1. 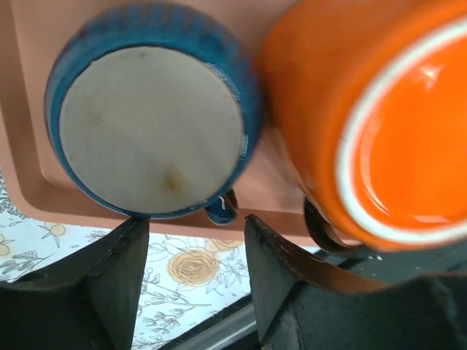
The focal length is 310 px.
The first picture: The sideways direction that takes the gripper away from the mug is right.
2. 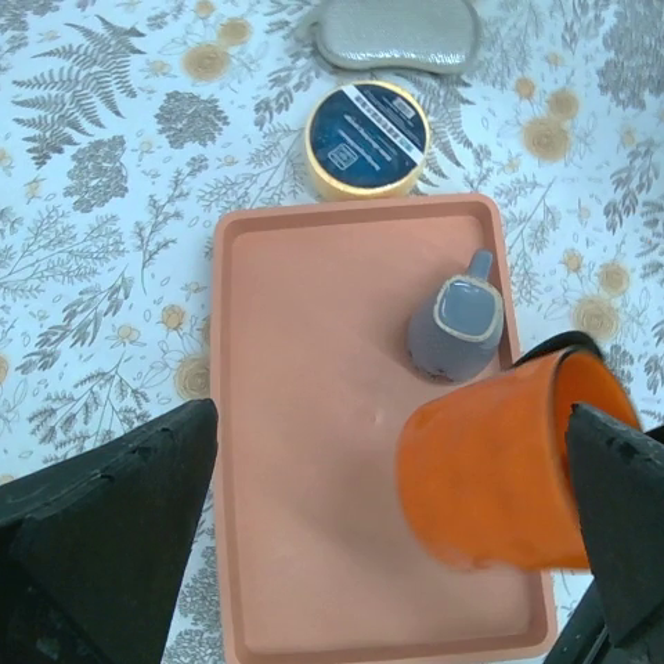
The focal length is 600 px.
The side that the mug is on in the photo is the right.
